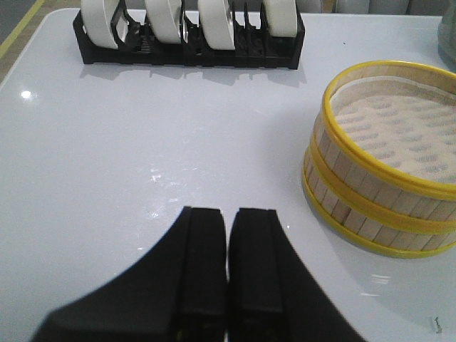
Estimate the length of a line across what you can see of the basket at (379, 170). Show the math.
Physical size ≈ 23.9 cm
Edge pixels: (379, 61), (379, 252)
Apparent size = 252 - 61 = 191 px
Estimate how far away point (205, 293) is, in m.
0.077
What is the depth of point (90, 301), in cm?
6.8
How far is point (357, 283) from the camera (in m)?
0.388
